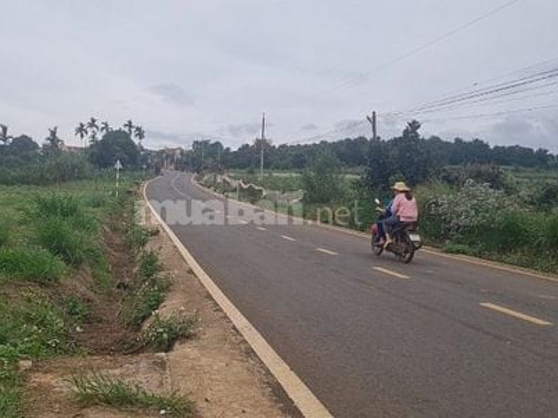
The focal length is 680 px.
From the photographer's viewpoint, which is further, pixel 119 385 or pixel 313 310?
pixel 313 310

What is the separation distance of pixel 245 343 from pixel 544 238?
10833 millimetres

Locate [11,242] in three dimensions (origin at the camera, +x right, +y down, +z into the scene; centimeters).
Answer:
(-495, 63, 1236)

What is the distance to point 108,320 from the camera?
8820 mm

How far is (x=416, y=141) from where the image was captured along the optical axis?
28.6 m

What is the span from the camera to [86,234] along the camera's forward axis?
15.3 m

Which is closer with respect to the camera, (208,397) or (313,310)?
(208,397)

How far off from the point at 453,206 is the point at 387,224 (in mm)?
5814

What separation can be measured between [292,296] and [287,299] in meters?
0.24

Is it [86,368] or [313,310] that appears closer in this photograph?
[86,368]

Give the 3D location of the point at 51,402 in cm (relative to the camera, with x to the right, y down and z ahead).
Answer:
(-154, 131, 453)

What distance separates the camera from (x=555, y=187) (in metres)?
21.8

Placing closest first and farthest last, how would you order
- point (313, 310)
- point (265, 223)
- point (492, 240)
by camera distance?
point (313, 310), point (492, 240), point (265, 223)

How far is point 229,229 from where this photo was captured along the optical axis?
22.1m

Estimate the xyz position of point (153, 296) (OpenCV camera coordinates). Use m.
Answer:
(-1.70, 1.19, 9.10)

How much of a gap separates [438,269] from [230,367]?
27.0 feet

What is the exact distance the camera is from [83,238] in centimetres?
1414

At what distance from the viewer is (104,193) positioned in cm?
4013

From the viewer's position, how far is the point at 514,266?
14.7m

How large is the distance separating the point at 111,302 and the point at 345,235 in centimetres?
1177

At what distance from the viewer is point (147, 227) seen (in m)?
20.7

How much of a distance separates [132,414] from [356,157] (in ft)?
197

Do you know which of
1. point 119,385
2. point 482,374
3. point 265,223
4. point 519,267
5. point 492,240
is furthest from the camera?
point 265,223
